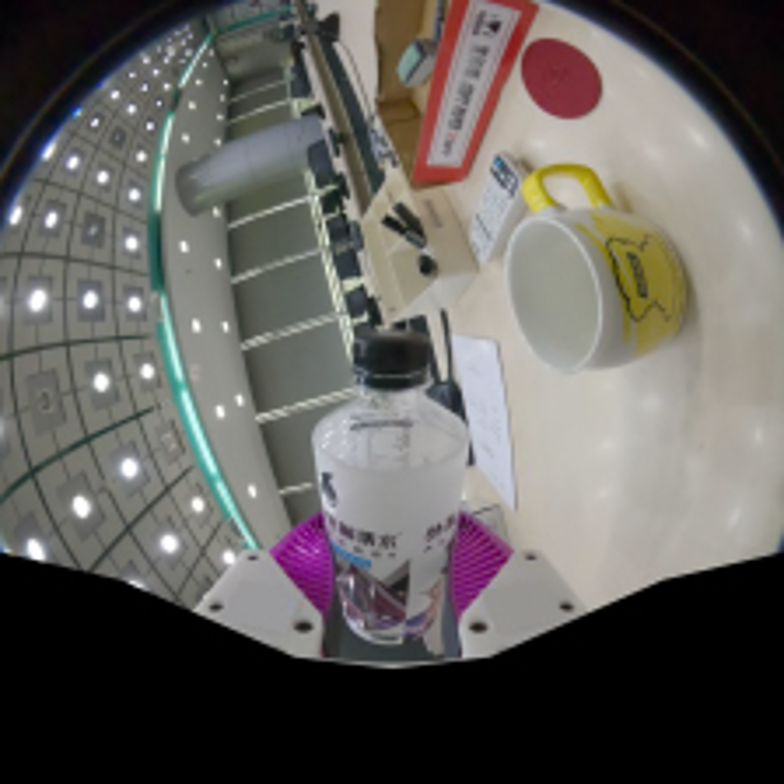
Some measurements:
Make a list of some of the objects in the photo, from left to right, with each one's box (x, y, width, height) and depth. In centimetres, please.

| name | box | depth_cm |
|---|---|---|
| white paper sheet | [452, 336, 62, 172] | 49.5 |
| small white box | [469, 154, 59, 108] | 22.9 |
| yellow and white mug | [504, 164, 182, 210] | 9.6 |

